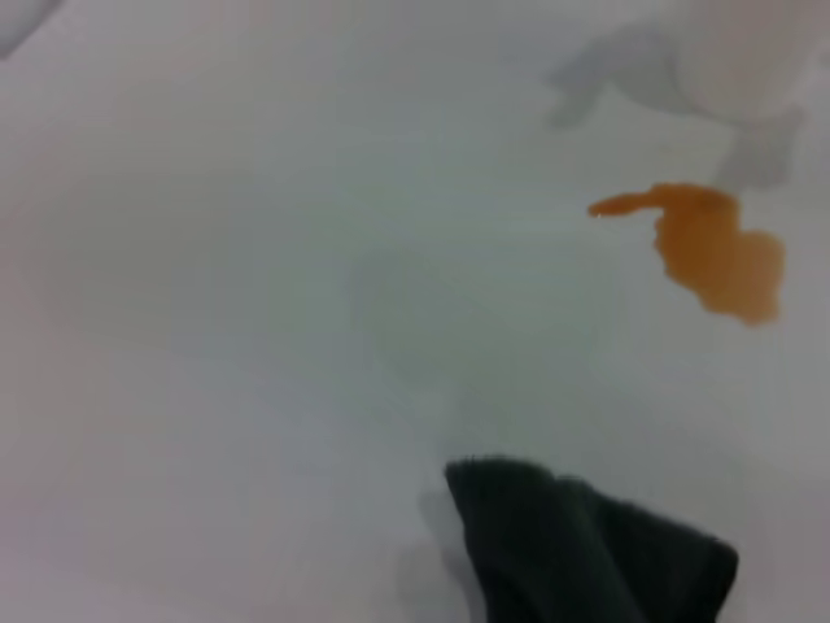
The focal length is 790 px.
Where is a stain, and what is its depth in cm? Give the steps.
Location: (730, 266)
Edge pixels: (644, 192), (777, 300)
Span in the image = sqrt((777 - 644)**2 + (300 - 192)**2) = 171 px
Real span ~ 6.6 cm
Distance from the camera = focal length * real span / span in the image = 790 * 6.6 / 171 = 30.5 cm
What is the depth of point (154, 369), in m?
0.274
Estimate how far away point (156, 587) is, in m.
0.229
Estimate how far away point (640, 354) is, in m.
0.273
